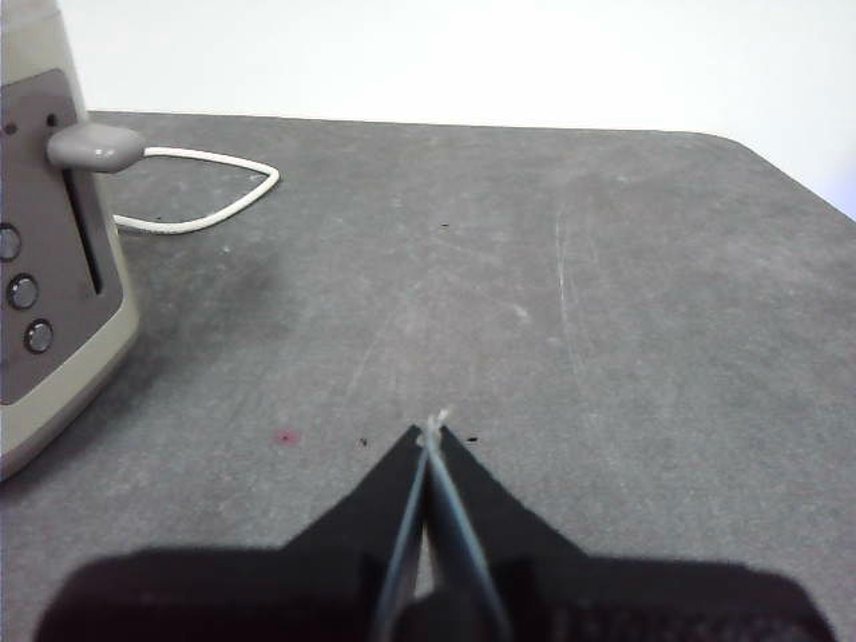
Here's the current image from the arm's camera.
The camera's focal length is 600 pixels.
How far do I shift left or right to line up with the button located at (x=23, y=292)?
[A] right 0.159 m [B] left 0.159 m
B

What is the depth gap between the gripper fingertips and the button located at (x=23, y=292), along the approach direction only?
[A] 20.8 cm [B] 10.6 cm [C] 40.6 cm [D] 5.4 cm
B

